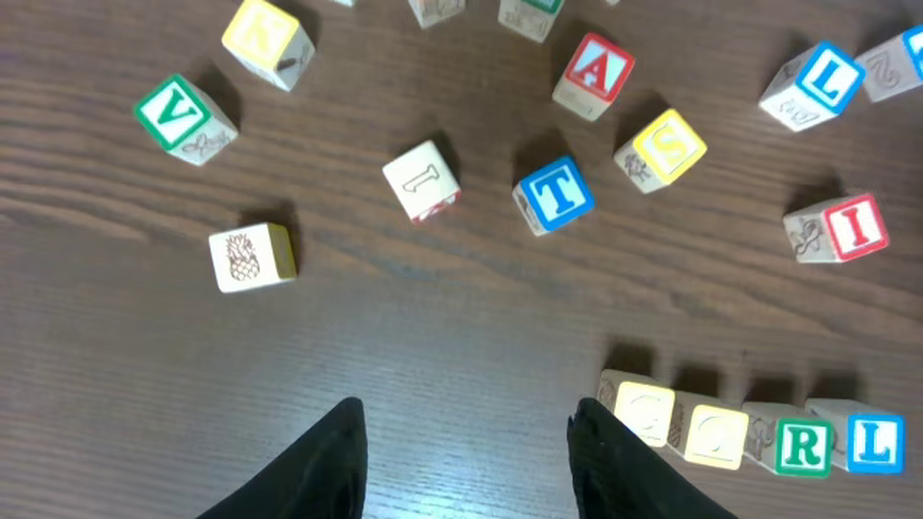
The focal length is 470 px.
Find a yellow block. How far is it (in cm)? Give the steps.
Location: (671, 149)
Edge pixels: (651, 124), (687, 168)
Size in pixels = √((687 - 651)² + (168 - 124)²) = 57 px
Real size ≈ 2.9 cm
Distance = focal length × real size / size in pixels = 470 × 2.9 / 57 = 23.9 cm
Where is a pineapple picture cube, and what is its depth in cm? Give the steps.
Location: (251, 250)
Edge pixels: (246, 228), (259, 286)
Size in pixels = √((259 - 246)² + (286 - 228)²) = 59 px
Real size ≈ 3.0 cm
Distance = focal length × real size / size in pixels = 470 × 3.0 / 59 = 23.9 cm
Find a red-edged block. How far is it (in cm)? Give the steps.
Location: (854, 221)
Edge pixels: (847, 200), (865, 253)
Size in pixels = √((865 - 847)² + (253 - 200)²) = 56 px
Real size ≈ 3.0 cm
Distance = focal length × real size / size in pixels = 470 × 3.0 / 56 = 25.2 cm
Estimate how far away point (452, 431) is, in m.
0.267
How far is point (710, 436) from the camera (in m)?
0.242
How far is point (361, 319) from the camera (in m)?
0.267
